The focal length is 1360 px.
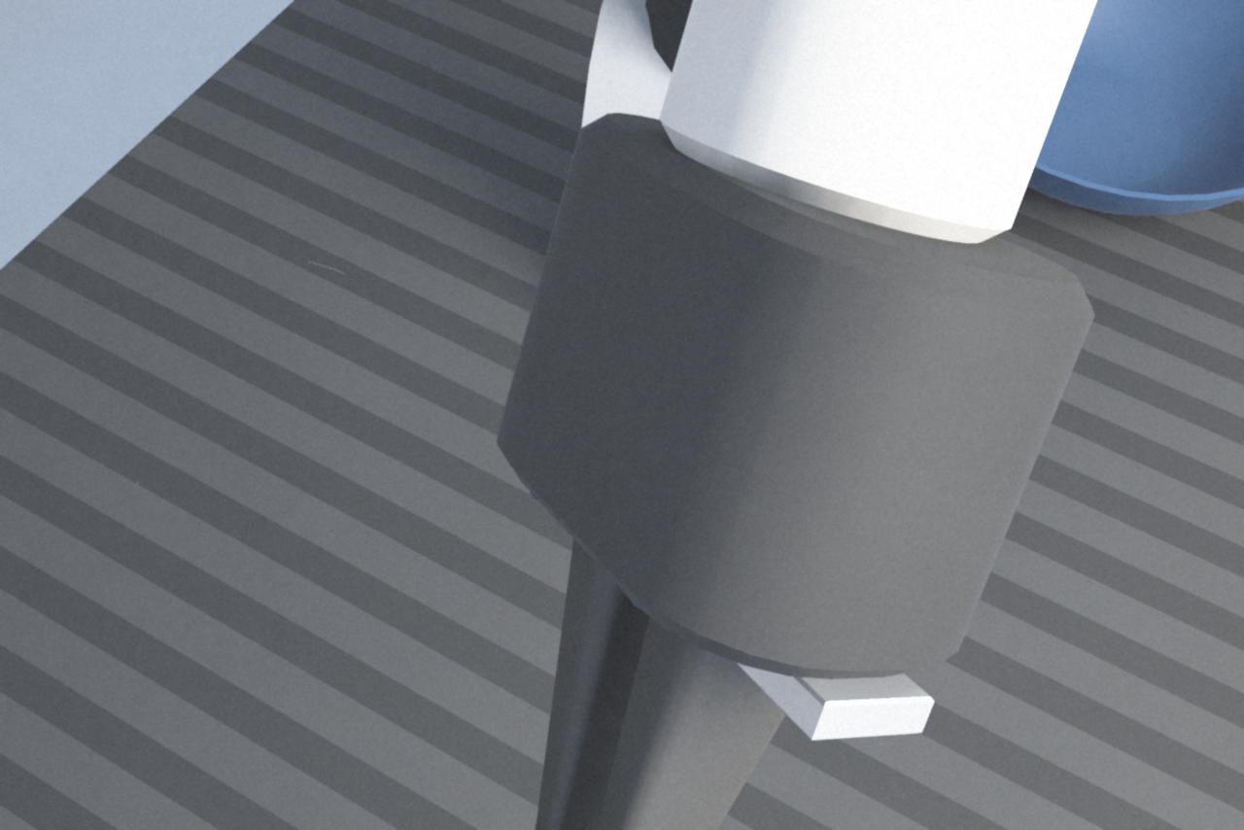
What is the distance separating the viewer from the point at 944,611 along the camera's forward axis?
18.5 centimetres

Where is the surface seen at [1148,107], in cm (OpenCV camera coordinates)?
(24.7, -14.4, 63.9)

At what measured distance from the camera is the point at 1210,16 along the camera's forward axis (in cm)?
64.2

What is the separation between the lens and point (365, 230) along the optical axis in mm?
589

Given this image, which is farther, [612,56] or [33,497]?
[33,497]

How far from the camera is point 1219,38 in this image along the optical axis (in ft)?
2.097

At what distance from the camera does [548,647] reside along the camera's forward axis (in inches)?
19.00

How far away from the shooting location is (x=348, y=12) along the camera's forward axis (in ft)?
2.188

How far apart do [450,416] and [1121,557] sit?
0.260 metres

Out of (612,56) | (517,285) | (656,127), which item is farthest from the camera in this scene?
(517,285)

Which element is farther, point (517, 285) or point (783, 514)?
point (517, 285)

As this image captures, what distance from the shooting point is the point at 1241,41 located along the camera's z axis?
63.3 cm

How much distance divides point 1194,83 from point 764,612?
56.1 cm

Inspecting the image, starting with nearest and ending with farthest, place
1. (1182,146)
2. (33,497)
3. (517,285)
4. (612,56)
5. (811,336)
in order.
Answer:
(811,336), (612,56), (33,497), (517,285), (1182,146)

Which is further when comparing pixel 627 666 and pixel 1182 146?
pixel 1182 146

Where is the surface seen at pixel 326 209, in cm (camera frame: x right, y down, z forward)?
(-12.9, -9.0, 59.5)

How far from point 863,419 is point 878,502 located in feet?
0.038

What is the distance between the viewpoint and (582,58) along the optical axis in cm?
65.3

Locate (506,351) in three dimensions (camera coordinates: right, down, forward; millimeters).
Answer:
(-47, -26, 555)

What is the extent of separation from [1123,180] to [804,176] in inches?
19.23

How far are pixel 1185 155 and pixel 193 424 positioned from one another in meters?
0.449

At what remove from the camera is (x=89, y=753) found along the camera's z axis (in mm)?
456

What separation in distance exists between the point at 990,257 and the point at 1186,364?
423 millimetres
